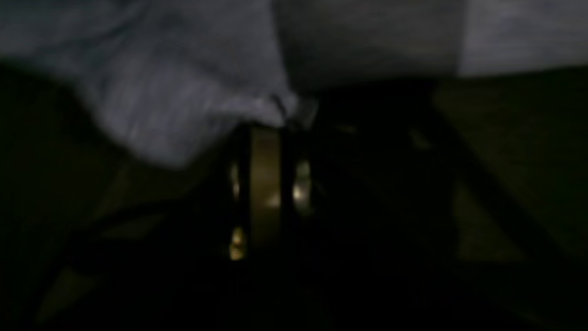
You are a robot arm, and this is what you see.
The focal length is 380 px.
closest to cam between the point at (43, 183) and the point at (414, 41)? -> Looks like the point at (414, 41).
Estimate the true distance between the point at (2, 212) and the point at (520, 85). [cm] -> approx 16.9 centimetres
distance camera the point at (103, 234)
[cm] -> Depth: 12.4 centimetres.
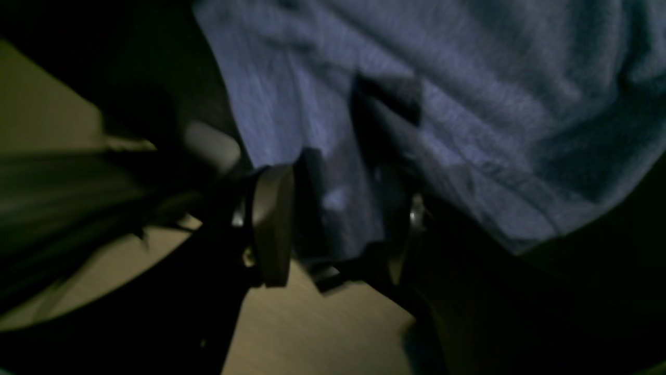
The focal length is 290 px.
Estimate the true distance between the point at (239, 130) and the point at (436, 94). [cm] -> approx 11.8 centimetres
distance camera the point at (514, 41)
[cm] -> Depth: 15.9 centimetres.
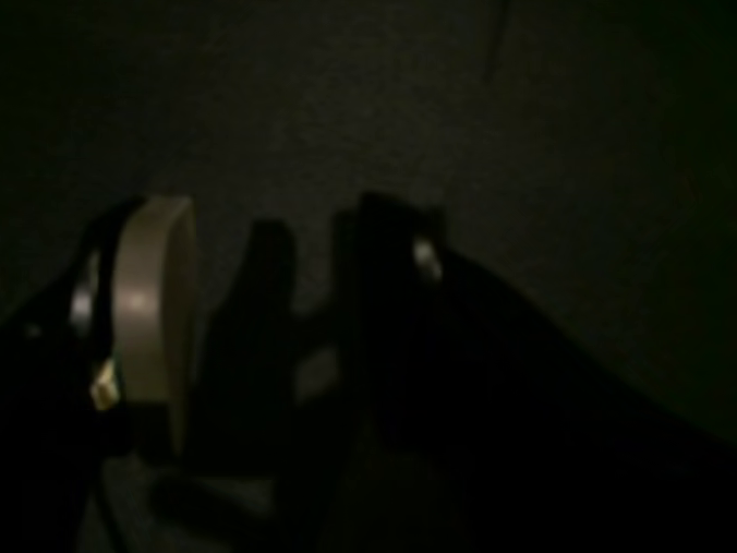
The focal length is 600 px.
Estimate the true distance between the point at (449, 217) and the point at (611, 315). [cm] -> approx 6.3 centimetres
distance camera the point at (551, 129)
[cm] -> Depth: 23.3 centimetres.
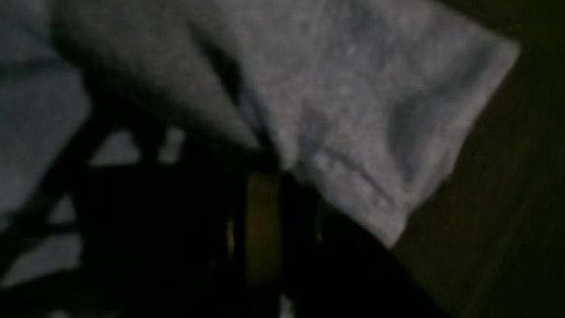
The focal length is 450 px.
Estimate the true distance between the point at (21, 128) and the point at (444, 198). [cm] -> approx 16.9 centimetres
distance camera the point at (444, 198)
[cm] -> Depth: 20.6 centimetres.
